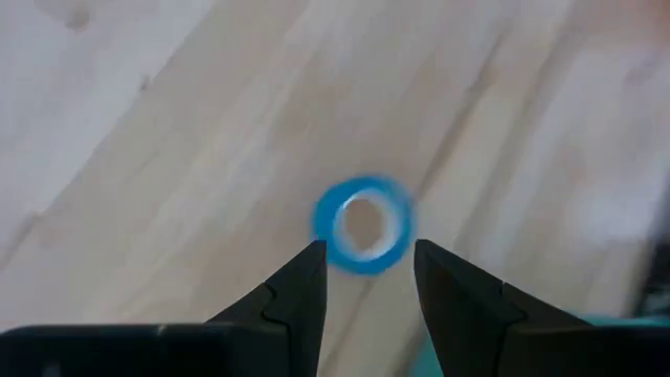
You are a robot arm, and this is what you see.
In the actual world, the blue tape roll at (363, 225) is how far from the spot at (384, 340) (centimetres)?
8.6
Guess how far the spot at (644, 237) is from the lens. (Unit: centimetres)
32.0
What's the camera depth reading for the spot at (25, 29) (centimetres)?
19.2
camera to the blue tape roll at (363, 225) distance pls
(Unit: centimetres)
22.5
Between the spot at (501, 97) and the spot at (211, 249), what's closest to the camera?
spot at (211, 249)
